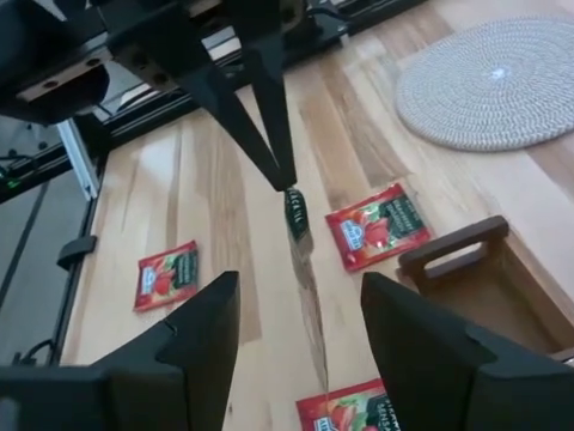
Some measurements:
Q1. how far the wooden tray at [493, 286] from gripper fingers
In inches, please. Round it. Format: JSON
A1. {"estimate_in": 9}

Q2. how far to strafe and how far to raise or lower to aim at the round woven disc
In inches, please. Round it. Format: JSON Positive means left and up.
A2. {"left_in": -9, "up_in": 2}

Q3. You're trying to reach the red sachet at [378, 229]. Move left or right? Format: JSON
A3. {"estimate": "right"}

